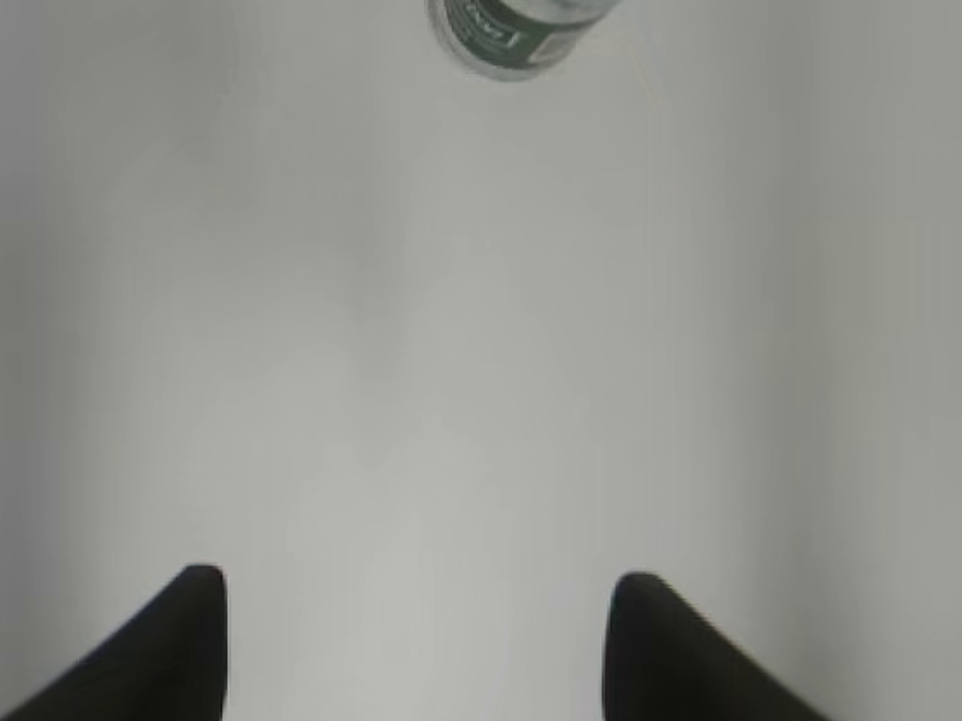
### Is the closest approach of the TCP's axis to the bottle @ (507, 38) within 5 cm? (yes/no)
No.

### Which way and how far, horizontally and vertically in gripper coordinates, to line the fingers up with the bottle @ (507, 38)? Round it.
Right 3 cm, up 8 cm.

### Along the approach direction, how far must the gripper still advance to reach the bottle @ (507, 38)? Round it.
23 cm.

